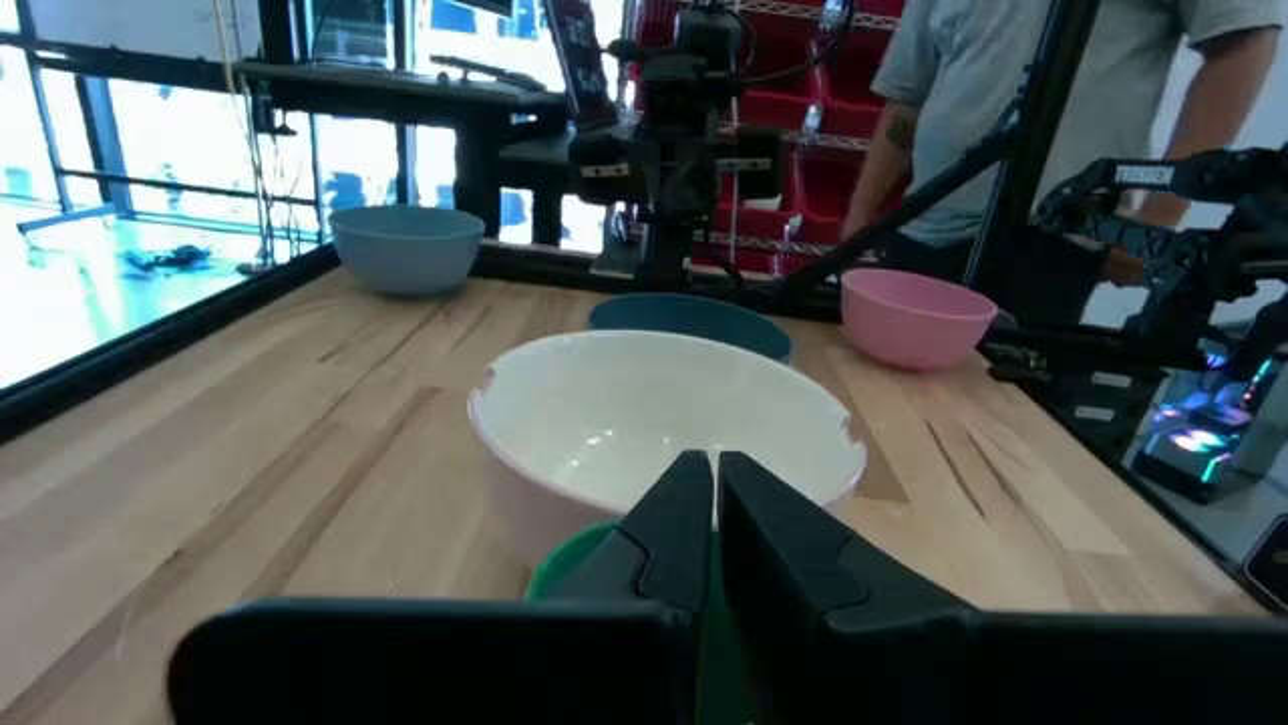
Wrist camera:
> If I poke the grey-blue bowl at (405, 244) on its left side, will it slide toward the centre of the photo?
yes
> Does the grey-blue bowl at (405, 244) fall inside the right half of the frame?
no
